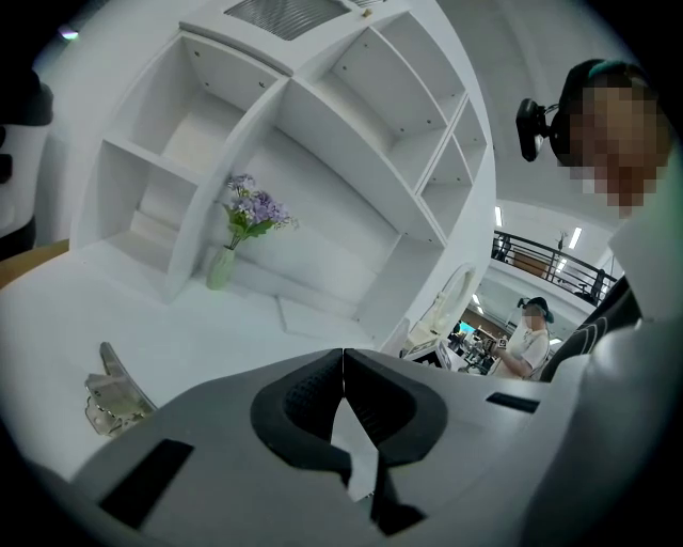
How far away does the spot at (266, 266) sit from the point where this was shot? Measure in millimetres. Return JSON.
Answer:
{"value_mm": 542}
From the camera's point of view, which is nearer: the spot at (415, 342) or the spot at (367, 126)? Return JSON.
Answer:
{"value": "spot at (367, 126)"}
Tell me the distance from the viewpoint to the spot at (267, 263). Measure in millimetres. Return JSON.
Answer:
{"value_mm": 539}
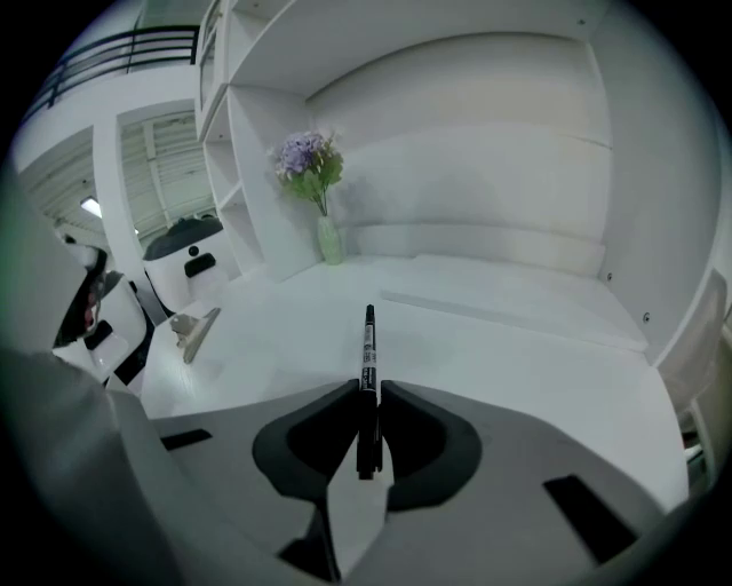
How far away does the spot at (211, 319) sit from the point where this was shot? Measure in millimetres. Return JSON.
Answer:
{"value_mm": 305}
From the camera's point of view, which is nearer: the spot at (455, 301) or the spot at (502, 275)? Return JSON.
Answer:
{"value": "spot at (455, 301)"}
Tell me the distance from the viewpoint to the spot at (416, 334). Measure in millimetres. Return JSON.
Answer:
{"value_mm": 197}
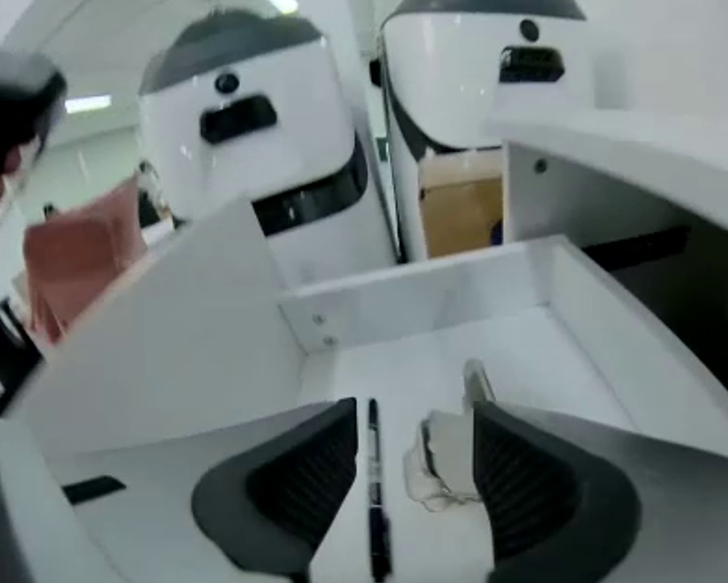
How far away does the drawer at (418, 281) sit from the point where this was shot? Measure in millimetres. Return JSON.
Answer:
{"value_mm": 267}
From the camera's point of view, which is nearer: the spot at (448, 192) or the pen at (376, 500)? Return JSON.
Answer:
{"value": "pen at (376, 500)"}
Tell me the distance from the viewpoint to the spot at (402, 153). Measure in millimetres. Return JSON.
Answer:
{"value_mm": 712}
